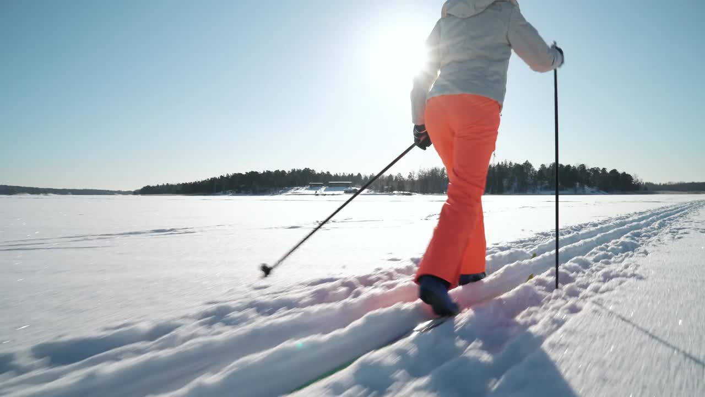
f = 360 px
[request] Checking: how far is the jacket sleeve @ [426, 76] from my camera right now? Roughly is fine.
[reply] 194 cm
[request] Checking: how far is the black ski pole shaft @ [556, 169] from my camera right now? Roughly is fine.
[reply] 212 cm
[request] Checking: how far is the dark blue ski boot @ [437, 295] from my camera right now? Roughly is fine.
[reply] 150 cm
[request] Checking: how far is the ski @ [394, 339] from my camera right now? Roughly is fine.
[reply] 136 cm
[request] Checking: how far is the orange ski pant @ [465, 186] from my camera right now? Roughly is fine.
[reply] 168 cm
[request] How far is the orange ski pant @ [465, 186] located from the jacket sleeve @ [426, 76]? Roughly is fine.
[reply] 65 cm
